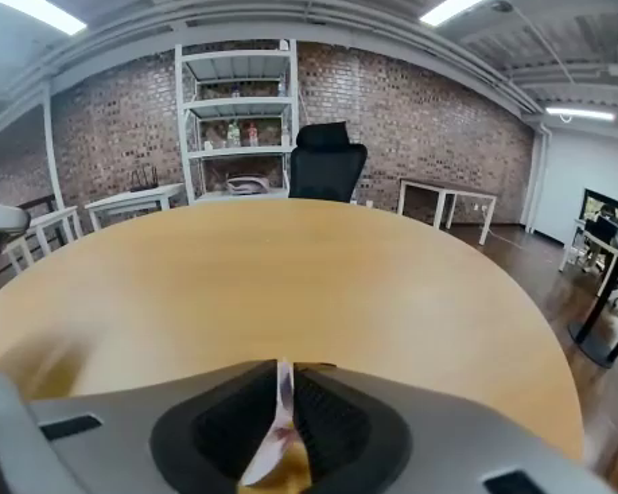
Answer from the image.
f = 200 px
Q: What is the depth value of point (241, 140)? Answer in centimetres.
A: Estimated at 199.0 centimetres.
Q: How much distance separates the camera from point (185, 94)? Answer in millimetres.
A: I'd say 1636 millimetres.
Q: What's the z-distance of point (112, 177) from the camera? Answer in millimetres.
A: It's 1739 millimetres away.
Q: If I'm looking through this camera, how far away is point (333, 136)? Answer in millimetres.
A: Around 1085 millimetres.
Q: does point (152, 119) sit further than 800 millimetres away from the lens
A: Yes.
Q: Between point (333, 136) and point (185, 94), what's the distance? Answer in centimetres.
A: approx 177.1 centimetres
